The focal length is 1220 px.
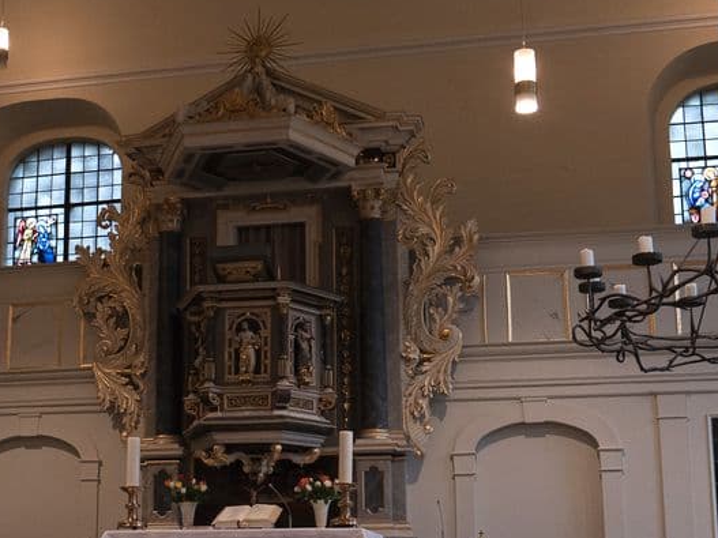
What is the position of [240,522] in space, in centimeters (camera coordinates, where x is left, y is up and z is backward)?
(87, -187, -880)

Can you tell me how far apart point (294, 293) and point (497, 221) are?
11.0ft

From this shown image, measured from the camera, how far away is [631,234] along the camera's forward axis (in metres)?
10.7

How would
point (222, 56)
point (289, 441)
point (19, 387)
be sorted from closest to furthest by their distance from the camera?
point (289, 441) → point (19, 387) → point (222, 56)

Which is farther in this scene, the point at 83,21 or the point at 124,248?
the point at 83,21

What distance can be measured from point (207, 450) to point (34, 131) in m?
6.18

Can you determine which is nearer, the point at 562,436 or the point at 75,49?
the point at 562,436

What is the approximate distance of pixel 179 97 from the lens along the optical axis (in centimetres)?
1340

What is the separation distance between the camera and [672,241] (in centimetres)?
1071

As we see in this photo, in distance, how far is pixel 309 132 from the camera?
32.5ft

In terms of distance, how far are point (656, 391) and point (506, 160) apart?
3255 mm

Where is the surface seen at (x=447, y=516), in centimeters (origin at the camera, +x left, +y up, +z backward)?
(-76, -213, -1039)

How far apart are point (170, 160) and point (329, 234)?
1.50 m

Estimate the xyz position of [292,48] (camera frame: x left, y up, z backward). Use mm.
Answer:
(730, 2357, -13295)

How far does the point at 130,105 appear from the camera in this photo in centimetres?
1355

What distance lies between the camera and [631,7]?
12947 millimetres

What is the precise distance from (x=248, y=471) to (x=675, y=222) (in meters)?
5.50

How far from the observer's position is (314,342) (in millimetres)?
9911

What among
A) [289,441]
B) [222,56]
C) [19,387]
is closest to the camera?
[289,441]

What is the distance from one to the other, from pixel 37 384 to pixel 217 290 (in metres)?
2.58

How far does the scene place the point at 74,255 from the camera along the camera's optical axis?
13.8m

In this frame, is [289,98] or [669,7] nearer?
[289,98]

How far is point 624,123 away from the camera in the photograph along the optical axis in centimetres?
1268
